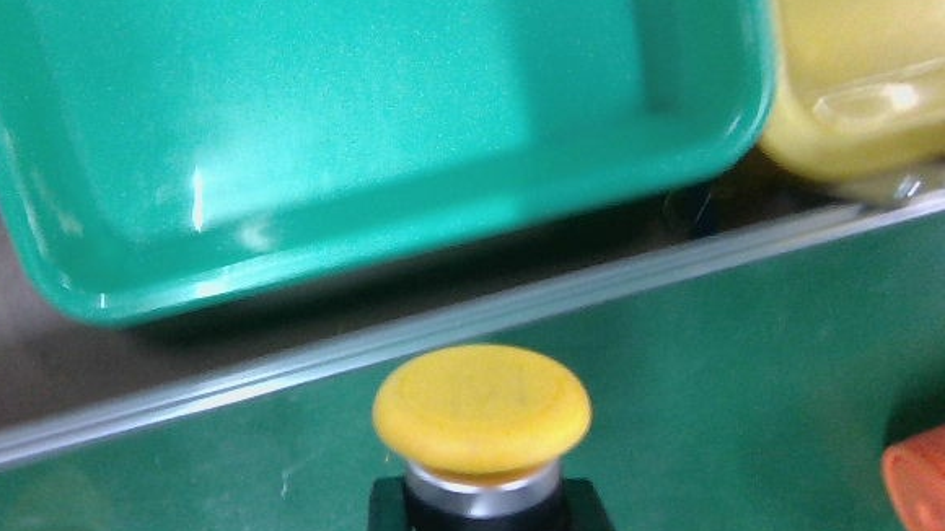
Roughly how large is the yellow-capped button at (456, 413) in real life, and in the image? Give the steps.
Real size ≈ 4.1 cm
Edges: (373, 413), (590, 413)
Apparent size = 590 - 373 = 217 px
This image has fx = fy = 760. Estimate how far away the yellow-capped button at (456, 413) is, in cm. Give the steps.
Depth = focal length · real size / apparent size = 760 · 4.1 / 217 = 14.4 cm
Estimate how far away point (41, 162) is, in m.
0.25
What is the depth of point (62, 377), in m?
0.29
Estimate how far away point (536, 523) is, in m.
0.13
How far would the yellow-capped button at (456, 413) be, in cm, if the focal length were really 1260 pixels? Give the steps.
Depth = focal length · real size / apparent size = 1260 · 4.1 / 217 = 23.8 cm
